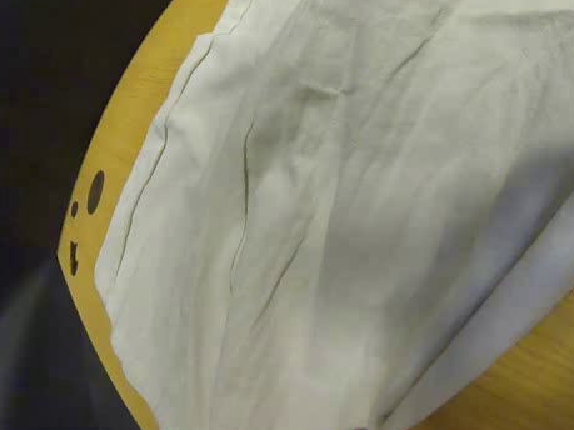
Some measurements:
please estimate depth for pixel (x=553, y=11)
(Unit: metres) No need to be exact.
about 0.12 metres

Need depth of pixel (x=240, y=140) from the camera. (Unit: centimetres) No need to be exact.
about 22 centimetres

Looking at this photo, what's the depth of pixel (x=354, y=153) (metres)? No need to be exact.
about 0.16 metres

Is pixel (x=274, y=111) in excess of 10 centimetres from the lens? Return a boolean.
true

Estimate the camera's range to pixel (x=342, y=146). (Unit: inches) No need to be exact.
about 7 inches

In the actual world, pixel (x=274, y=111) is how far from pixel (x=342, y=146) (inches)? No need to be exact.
about 2 inches

